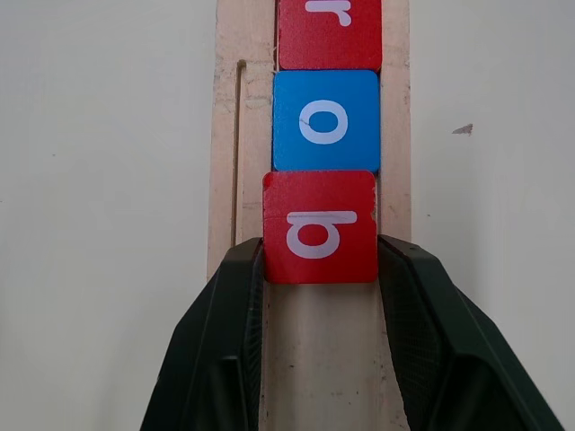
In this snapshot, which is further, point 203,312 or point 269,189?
point 269,189

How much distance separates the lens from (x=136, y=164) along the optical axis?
0.13m

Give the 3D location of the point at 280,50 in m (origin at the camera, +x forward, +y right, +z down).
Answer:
(0.107, -0.001, -0.050)

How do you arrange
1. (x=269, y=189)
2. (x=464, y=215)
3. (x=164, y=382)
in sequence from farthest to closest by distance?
(x=464, y=215)
(x=269, y=189)
(x=164, y=382)

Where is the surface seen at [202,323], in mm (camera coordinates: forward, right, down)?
(65, -15, 20)

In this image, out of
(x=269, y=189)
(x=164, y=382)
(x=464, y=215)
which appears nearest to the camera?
(x=164, y=382)

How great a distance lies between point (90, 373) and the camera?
12.7cm

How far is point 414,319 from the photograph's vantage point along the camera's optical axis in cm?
7.0

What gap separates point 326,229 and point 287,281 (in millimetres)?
17

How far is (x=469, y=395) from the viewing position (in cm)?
6.1

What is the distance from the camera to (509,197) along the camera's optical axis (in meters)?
0.13

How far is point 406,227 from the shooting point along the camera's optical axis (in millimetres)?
115

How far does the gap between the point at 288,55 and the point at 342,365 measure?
94 millimetres

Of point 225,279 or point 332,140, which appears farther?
point 332,140

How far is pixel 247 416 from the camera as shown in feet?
0.21

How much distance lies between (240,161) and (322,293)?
4.9 cm

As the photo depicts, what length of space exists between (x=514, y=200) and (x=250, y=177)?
97mm

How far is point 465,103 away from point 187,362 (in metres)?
0.12

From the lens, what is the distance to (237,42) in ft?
0.37

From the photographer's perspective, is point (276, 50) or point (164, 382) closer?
point (164, 382)

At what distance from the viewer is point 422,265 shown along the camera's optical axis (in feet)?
0.24

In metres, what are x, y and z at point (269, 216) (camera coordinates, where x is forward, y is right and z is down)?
(0.095, -0.004, 0.000)

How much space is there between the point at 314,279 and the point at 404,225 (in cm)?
4.0
